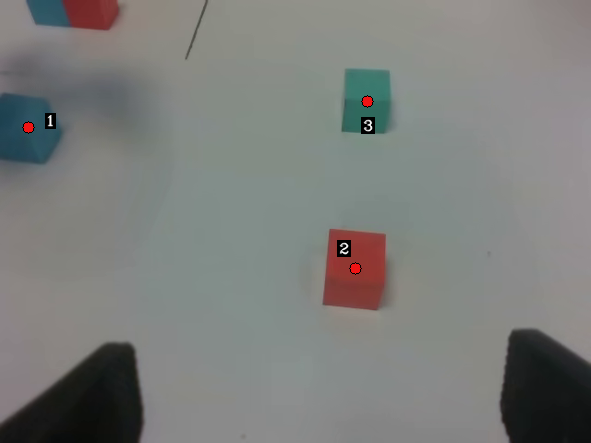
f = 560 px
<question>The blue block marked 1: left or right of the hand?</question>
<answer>Left.</answer>
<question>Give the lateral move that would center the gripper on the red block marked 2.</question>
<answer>Right 4.4 cm.</answer>
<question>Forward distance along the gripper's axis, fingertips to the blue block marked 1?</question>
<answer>36.1 cm.</answer>
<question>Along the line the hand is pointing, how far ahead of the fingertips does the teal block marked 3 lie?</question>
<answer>39.4 cm.</answer>
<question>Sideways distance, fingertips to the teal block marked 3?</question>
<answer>Right 7.0 cm.</answer>
